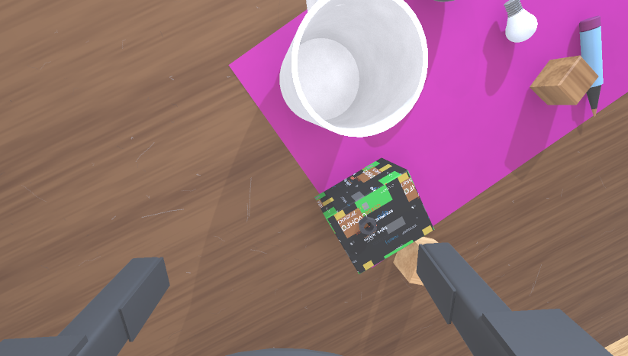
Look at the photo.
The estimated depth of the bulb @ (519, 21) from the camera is 25.3 cm.
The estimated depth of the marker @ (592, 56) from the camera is 28.1 cm.
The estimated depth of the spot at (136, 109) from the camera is 23.6 cm.
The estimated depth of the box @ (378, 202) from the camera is 23.4 cm.
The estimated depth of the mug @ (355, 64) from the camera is 25.3 cm.
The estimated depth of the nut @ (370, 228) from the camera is 23.5 cm.
